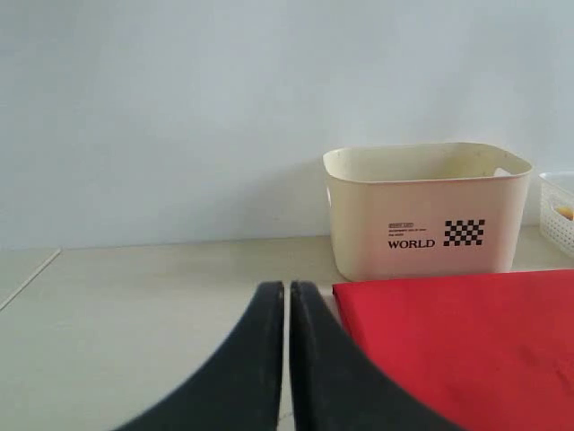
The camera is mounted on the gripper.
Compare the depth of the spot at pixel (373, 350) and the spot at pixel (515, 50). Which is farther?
the spot at pixel (515, 50)
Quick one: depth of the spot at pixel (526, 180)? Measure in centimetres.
53.3 centimetres
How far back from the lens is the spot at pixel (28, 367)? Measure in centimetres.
46.3 centimetres
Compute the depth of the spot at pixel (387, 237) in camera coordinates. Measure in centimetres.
54.2 centimetres
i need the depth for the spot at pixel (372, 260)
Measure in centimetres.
55.6 centimetres
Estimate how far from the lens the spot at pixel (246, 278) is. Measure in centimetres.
60.8 centimetres
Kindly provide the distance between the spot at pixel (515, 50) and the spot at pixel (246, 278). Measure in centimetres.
49.0 centimetres
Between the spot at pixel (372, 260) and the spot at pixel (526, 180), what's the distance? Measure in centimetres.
20.5 centimetres
